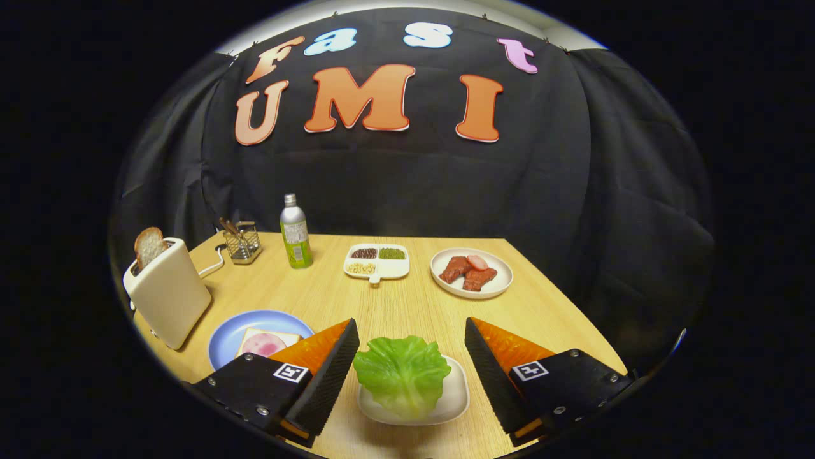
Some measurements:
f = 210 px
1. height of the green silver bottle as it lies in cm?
19.3 cm
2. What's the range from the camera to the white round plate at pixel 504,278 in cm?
45.4 cm
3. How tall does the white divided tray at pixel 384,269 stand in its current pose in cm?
1.9 cm
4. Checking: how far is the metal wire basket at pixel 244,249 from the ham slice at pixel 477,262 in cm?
61.9 cm
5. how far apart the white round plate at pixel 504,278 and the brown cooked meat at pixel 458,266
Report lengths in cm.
11.9 cm
